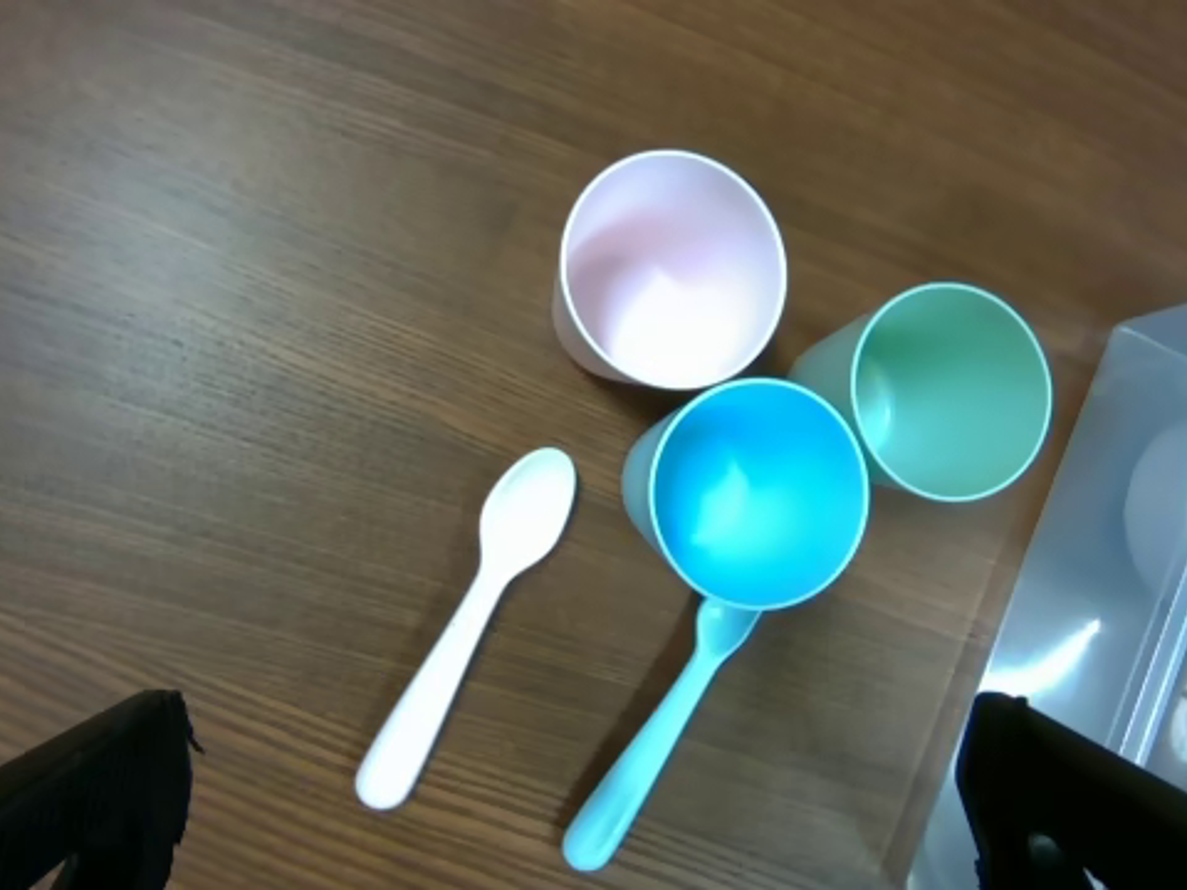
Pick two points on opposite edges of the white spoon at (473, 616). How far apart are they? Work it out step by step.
True size: about 15.8 cm
Opposite edges: (378, 807), (556, 451)
Apparent size = sqrt((556 - 378)^2 + (807 - 451)^2) = 398 px
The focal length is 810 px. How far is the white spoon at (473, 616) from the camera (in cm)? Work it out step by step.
Depth = focal length * true size / apparent size = 810 * 15.8 / 398 = 32.2 cm
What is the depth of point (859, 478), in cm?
26.6
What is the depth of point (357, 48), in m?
0.326
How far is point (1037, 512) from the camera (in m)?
0.376
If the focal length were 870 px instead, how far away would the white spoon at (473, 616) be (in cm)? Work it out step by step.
Depth = focal length * true size / apparent size = 870 * 15.8 / 398 = 34.5 cm
